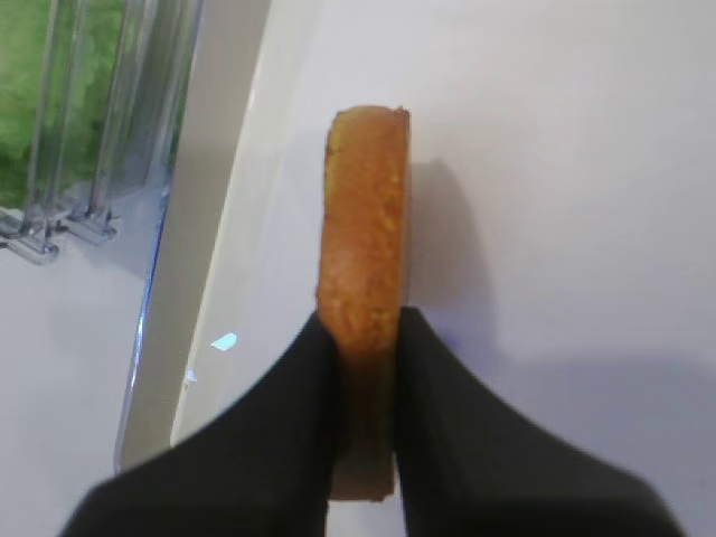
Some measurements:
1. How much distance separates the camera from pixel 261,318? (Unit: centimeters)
That's 22.2 cm.
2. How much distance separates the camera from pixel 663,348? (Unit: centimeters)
That's 17.0 cm.
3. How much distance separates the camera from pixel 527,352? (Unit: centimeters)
That's 18.6 cm.
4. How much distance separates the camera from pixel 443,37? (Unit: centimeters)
That's 17.0 cm.
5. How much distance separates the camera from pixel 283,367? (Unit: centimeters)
That's 9.0 cm.
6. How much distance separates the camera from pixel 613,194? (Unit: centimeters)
That's 16.4 cm.
